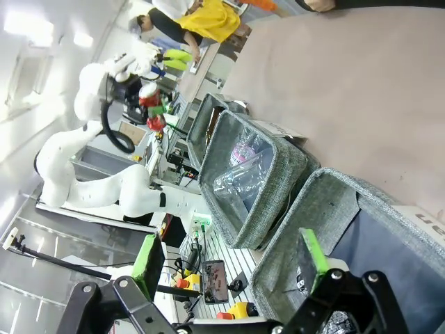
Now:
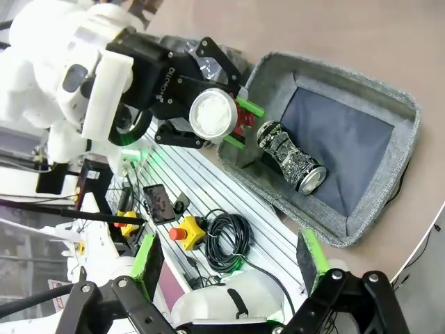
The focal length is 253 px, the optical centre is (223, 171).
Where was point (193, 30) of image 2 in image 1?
[263, 97]
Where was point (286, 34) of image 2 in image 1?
[357, 121]
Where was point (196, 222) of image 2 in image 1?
[246, 309]
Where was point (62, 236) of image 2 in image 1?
hidden
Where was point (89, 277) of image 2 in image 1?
hidden
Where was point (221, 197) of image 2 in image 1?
hidden
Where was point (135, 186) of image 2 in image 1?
[203, 250]
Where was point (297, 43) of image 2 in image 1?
[369, 138]
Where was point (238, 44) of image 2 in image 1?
[305, 127]
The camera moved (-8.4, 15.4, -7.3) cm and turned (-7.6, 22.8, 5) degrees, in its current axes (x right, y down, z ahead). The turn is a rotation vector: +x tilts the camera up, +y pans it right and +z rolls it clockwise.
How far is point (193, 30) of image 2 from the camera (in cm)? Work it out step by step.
Match in image 1: (263, 97)
Lens distortion: too large to triangulate
Depth by eye ≈ 73.1 cm
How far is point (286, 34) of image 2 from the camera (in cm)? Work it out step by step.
Match in image 1: (357, 121)
Lens distortion: too large to triangulate
Depth by eye ≈ 49.3 cm
